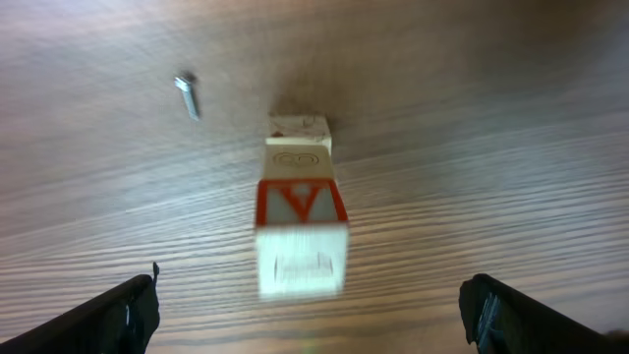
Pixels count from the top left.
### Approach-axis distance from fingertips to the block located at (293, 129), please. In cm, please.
7.9 cm.

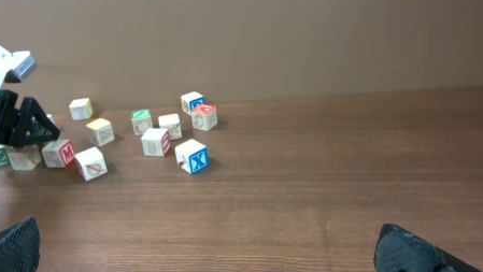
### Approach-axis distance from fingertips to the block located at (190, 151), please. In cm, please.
31.4 cm.

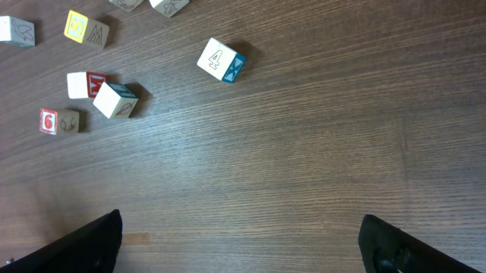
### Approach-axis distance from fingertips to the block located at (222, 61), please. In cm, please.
16.5 cm.

